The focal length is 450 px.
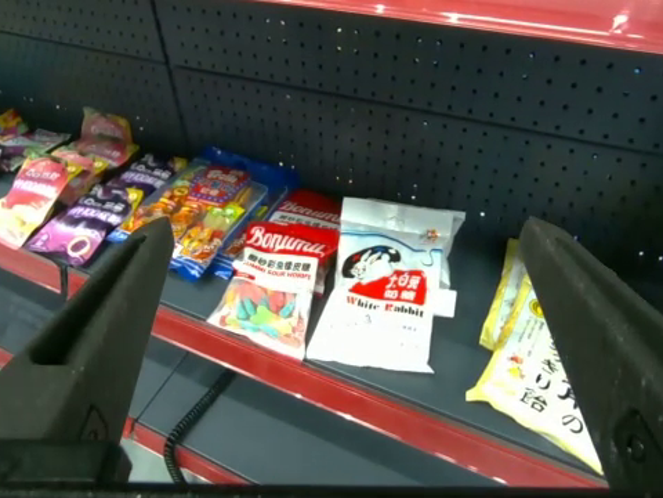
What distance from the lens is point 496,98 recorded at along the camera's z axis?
21.18 inches

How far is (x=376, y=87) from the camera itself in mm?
583

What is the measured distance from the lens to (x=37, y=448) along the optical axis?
5.9cm

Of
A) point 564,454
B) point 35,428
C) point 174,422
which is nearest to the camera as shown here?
point 35,428

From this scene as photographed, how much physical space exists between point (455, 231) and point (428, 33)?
24.4 cm

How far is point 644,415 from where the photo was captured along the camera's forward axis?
0.255 ft

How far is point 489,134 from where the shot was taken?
22.42 inches

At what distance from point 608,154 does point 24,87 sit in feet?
3.286

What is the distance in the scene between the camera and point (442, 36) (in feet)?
1.680

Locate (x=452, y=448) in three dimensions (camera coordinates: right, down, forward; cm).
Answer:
(12.7, 21.0, 48.2)

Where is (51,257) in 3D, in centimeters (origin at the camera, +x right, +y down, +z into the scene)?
(-39.7, 1.3, 62.2)

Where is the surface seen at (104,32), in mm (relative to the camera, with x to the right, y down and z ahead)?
(-356, -339, 691)

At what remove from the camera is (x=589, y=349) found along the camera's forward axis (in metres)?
0.096

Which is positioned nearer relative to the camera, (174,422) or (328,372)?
(328,372)

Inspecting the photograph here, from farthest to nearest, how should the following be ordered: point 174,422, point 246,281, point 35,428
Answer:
1. point 174,422
2. point 246,281
3. point 35,428

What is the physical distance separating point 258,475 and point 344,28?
0.729 m

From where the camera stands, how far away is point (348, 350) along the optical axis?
0.514 metres

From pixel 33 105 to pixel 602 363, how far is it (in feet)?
3.552

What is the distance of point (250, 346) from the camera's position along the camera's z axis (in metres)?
0.530

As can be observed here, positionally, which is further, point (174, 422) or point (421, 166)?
point (174, 422)

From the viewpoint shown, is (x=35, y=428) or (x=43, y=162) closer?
(x=35, y=428)

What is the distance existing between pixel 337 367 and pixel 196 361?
1.767 ft

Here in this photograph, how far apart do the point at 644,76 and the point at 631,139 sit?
0.235ft
